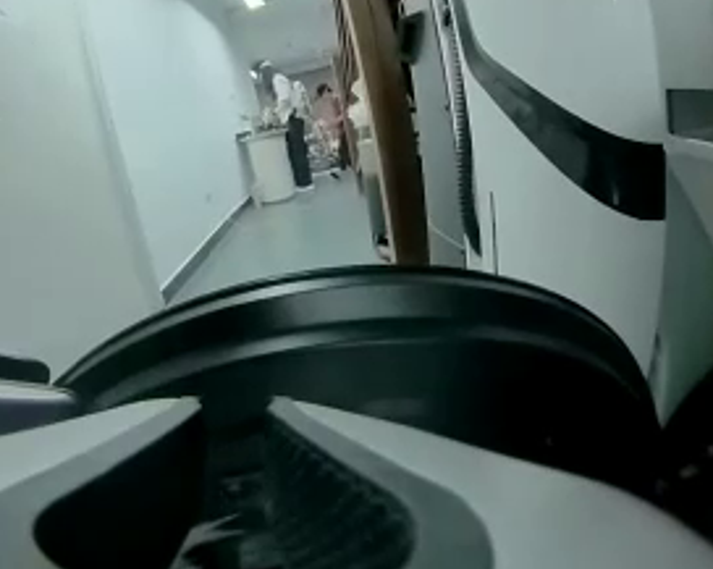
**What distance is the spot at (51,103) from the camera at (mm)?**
1053

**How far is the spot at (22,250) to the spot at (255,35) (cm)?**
372.6

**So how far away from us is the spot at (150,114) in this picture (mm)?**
1865

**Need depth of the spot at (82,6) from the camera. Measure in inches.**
46.9

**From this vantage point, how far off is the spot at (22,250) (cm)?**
93.8

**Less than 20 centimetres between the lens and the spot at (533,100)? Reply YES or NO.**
NO.

